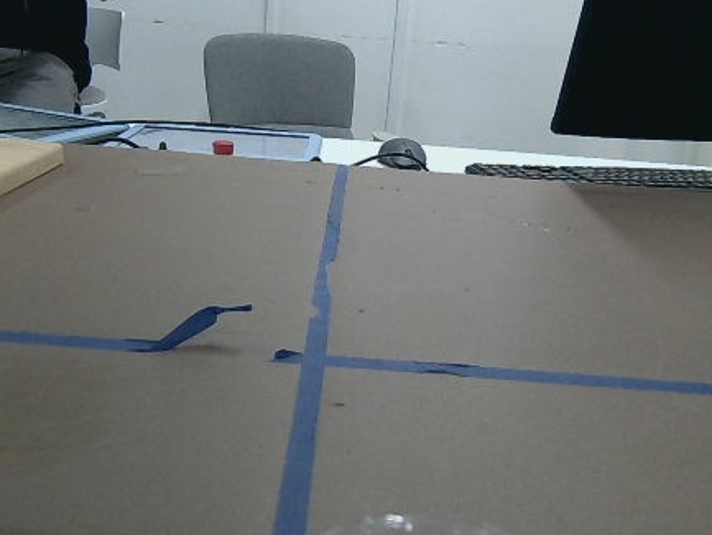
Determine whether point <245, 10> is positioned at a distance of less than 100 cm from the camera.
No.
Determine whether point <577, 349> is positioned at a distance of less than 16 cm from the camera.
No.
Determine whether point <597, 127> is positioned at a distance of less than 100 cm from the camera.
Yes.
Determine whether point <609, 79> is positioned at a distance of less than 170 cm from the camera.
Yes.
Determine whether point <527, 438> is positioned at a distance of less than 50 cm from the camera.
Yes.
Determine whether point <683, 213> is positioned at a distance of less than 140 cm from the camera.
Yes.
